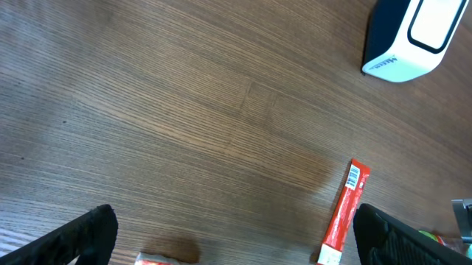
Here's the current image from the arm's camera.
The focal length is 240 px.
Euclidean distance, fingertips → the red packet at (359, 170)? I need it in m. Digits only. 0.308
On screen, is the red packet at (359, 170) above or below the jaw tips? above
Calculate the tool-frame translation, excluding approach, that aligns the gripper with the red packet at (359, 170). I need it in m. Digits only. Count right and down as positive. 0.177, 0.128
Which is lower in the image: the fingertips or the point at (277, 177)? the fingertips
